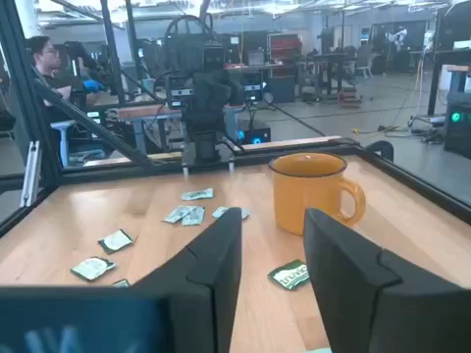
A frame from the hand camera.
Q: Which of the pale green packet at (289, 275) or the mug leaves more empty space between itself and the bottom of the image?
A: The mug.
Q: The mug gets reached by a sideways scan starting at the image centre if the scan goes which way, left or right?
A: Right.
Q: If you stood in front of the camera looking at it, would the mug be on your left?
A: Yes.
